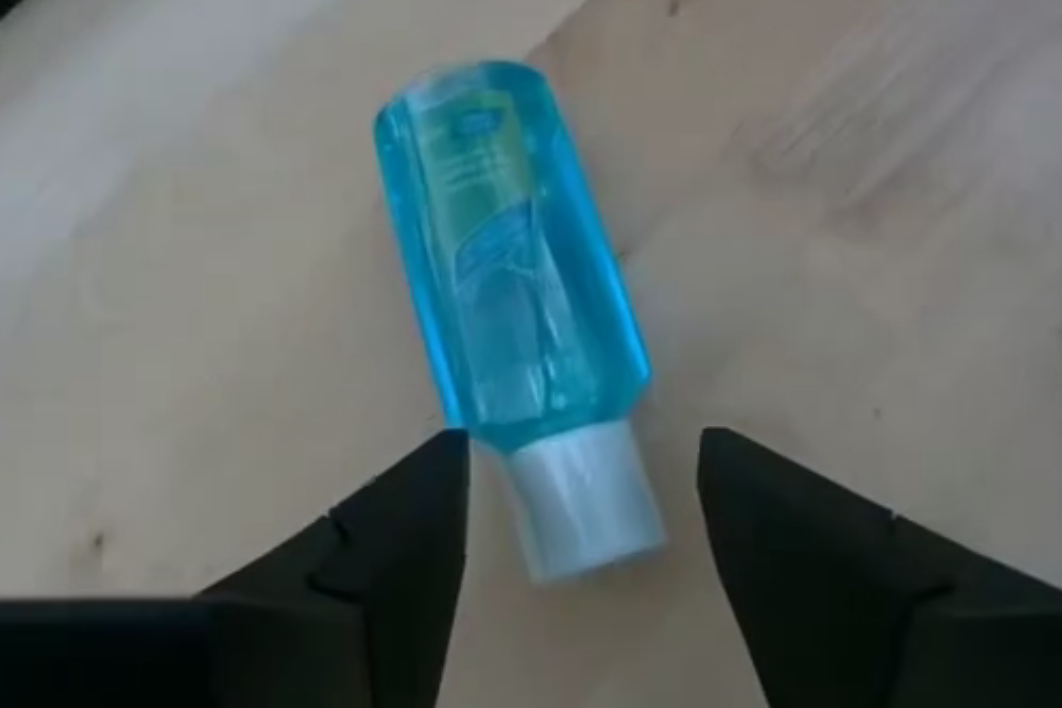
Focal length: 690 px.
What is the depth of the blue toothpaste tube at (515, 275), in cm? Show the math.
Real size ≈ 8.6 cm
Edges: (458, 67), (595, 567)
Apparent size = √((595 − 458)² + (567 − 67)²) = 518 px
Depth = focal length × real size / apparent size = 690 × 8.6 / 518 = 11.5 cm
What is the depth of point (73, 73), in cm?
16.1
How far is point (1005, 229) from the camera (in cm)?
12.2
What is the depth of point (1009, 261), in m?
0.120
